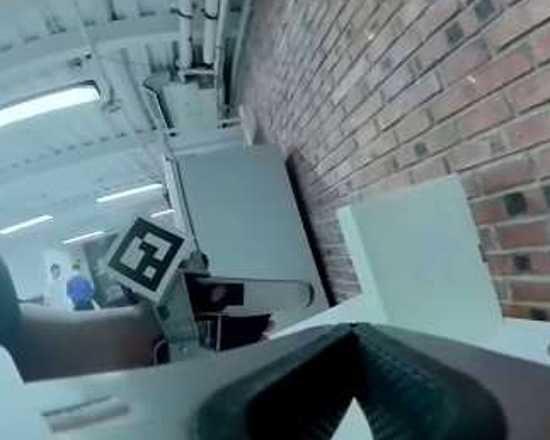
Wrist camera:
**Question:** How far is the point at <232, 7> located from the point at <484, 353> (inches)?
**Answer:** About 97.7 in.

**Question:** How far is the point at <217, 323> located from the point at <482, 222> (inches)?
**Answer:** About 19.9 in.

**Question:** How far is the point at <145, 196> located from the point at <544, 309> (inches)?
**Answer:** About 193.6 in.

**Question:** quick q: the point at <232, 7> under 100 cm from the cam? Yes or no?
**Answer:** No.

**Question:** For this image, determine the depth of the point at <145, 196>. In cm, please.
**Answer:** About 439.1 cm.

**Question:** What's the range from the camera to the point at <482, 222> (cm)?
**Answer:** About 41.0 cm.

